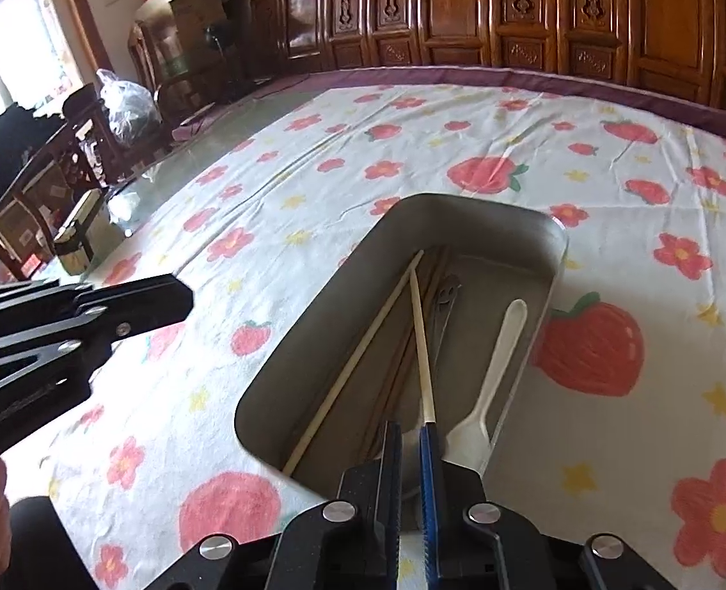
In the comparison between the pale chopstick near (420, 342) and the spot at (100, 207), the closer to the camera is the pale chopstick near (420, 342).
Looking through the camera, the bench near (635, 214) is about 291 millimeters away.
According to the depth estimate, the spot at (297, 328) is 213 millimeters from the camera.
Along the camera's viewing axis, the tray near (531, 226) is 241 millimeters out.
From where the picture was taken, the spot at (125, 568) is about 181 millimeters away.
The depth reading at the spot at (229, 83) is 1583 millimeters.
